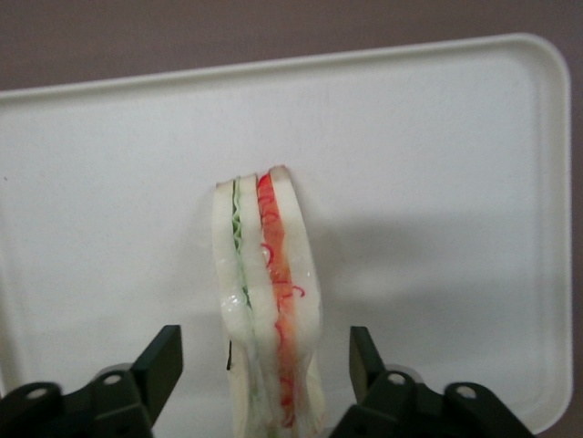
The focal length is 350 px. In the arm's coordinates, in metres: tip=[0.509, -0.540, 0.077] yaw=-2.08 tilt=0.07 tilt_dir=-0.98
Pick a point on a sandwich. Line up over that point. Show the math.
Sandwich: at (269, 292)
Going straight down, the gripper lands at: (267, 337)
Error right in the picture ≈ 0.001 m
Error up in the picture ≈ 0.019 m
Picture right, in the arm's axes = (cos(yaw), sin(yaw)) = (cos(-2.08), sin(-2.08)) = (-0.487, -0.873)
Picture up, in the arm's axes = (-sin(yaw), cos(yaw)) = (0.873, -0.487)
Move = error right × picture right + error up × picture up = 0.001 × (-0.487, -0.873) + 0.019 × (0.873, -0.487) = (0.016, -0.010) m
New position = tip + move = (0.509, -0.540) + (0.016, -0.010) = (0.525, -0.550) m
Length of the move = √(0.016² + (-0.010)²) = 0.019 m
Lined up already (within 0.02 m)? 0.019 < 0.02, so yes
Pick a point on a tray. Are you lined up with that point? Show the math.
Tray: at (437, 164)
Going straight down, the gripper lands at: (267, 337)
Error right in the picture ≈ 0.109 m
Error up in the picture ≈ 0.082 m
Picture right, in the arm's axes = (cos(yaw), sin(yaw)) = (cos(-2.08), sin(-2.08)) = (-0.487, -0.873)
Picture up, in the arm's axes = (-sin(yaw), cos(yaw)) = (0.873, -0.487)
Move = error right × picture right + error up × picture up = 0.109 × (-0.487, -0.873) + 0.082 × (0.873, -0.487) = (0.019, -0.135) m
New position = tip + move = (0.509, -0.540) + (0.019, -0.135) = (0.528, -0.675) m
Length of the move = √(0.019² + (-0.135)²) = 0.136 m
Lined up (within 0.02 m)? 0.136 ≥ 0.02, so no
